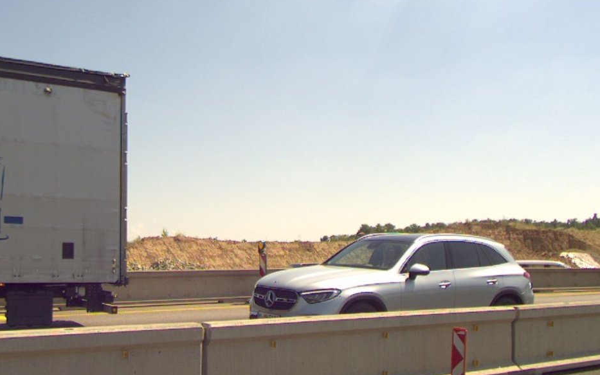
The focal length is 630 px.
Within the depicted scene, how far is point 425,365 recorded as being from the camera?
664 cm

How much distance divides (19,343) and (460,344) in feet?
13.4

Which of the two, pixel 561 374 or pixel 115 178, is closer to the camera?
pixel 561 374

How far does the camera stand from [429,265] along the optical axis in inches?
364

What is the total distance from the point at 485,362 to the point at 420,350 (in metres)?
1.05

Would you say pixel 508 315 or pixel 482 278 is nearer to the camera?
pixel 508 315

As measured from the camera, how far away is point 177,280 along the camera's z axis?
14.7 m

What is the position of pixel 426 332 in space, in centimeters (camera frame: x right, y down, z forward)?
(127, 143, 663)

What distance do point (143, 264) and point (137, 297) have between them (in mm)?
524

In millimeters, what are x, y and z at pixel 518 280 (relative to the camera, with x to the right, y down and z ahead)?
(3290, 1389, 10195)

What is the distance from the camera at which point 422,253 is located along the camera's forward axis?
1068 cm

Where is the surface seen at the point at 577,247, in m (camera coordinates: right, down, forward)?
(33.81, 7.30, 83.77)

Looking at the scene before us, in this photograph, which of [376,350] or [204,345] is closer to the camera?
[204,345]

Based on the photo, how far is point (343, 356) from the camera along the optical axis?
599cm

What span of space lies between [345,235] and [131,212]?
7113 cm

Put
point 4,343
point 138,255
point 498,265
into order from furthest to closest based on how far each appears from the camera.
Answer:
point 498,265
point 138,255
point 4,343

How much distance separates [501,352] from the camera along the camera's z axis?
7.22m

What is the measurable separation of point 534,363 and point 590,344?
1374mm

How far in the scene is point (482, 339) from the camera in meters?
7.24

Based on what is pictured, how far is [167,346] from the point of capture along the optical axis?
4.85m

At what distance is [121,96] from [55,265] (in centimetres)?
268

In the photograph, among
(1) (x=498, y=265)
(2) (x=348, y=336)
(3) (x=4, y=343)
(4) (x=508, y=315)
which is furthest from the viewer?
(1) (x=498, y=265)

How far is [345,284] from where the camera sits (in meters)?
8.63
